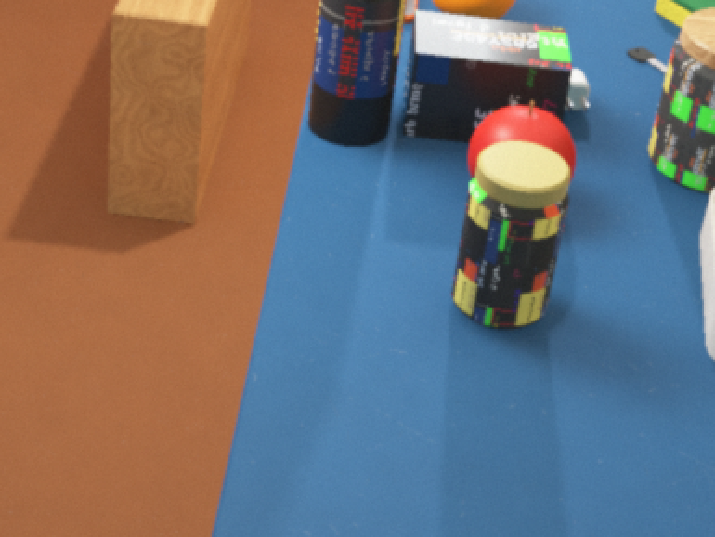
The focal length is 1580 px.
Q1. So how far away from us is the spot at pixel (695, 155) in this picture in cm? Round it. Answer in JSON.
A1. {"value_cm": 111}

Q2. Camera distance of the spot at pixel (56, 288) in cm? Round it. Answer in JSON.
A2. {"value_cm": 227}

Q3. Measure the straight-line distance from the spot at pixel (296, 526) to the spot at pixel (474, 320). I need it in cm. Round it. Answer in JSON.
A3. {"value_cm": 21}

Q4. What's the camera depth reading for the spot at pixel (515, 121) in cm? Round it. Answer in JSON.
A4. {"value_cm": 105}

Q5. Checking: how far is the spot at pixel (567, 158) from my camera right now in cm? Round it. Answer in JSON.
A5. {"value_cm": 105}

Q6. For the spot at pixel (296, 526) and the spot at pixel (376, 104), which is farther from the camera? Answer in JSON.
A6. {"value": "spot at pixel (376, 104)"}

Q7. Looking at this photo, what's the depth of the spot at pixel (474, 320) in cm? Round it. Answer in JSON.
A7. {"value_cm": 97}

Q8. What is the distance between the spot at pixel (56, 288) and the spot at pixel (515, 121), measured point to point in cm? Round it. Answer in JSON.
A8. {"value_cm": 134}

